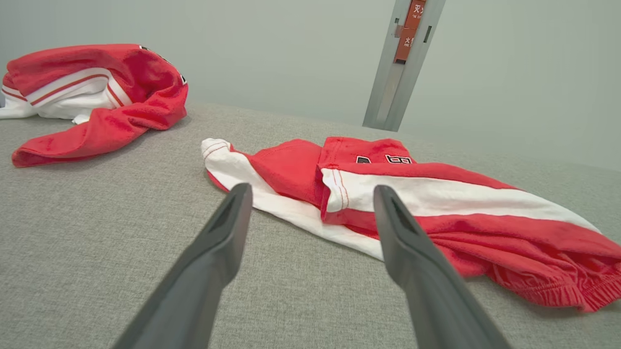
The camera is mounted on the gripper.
[request] I want to know how far the spot at (433,211) is from the camera.
[reply] 0.262m
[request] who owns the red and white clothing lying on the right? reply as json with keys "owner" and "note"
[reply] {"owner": null, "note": "can't tell who owns it from the photo"}
[request] How far apart are point (261,320) and the spot at (433,211) in real space, point to point?
[reply] 0.166m
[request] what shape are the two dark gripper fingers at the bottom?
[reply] long and tapered, with rounded tips
[request] Distance of point (452,171) from the lens?
[reply] 0.270m
[request] For point (471,88) and point (261,320), whose distance to the camera is larger?
[reply] point (471,88)
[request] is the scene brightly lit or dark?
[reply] brightly lit
